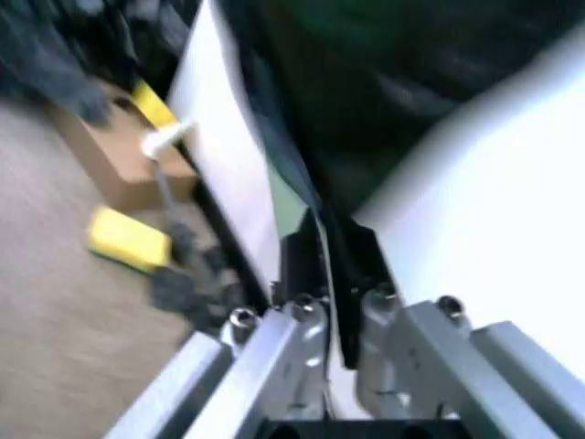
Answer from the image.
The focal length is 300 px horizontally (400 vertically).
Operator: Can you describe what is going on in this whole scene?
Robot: A metal gripper reaches in from the bottom toward shiny dark material set among white surfaces. To the left, a brown box, yellow objects and dark items sit on a beige-grey surface. Much of the view is blurry.
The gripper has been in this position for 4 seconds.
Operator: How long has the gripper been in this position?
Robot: 4 seconds
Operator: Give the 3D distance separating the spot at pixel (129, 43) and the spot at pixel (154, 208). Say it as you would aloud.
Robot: three hundred ten millimetres
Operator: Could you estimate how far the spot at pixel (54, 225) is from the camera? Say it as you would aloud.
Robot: four hundred sixty-six millimetres
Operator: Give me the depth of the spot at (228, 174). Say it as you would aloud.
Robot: six hundred forty-nine millimetres
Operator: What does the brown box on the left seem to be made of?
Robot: It looks like it is made of cardboard.
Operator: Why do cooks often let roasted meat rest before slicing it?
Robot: Resting helps the meat hold on to more of its juices when it is cut.
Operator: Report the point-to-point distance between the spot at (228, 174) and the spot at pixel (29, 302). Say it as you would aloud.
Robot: three hundred seventy-one millimetres
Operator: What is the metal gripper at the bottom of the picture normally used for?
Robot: Grasping and holding things
